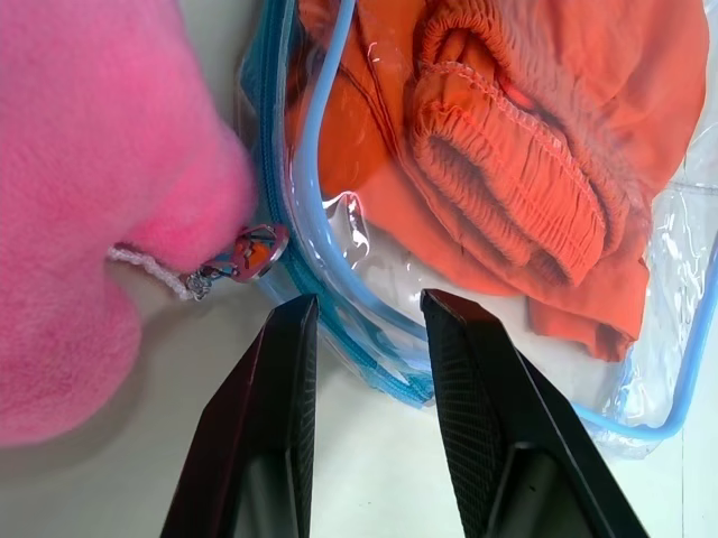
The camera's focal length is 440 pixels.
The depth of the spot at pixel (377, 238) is 13.4cm.
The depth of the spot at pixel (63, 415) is 8.0cm.
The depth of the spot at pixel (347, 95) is 11.0cm.
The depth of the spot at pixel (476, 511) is 7.0cm.
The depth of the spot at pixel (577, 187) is 14.4cm.
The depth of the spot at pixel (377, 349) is 12.0cm.
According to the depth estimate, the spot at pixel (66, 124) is 6.0cm from the camera.
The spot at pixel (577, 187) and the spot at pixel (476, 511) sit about 11.2cm from each other.
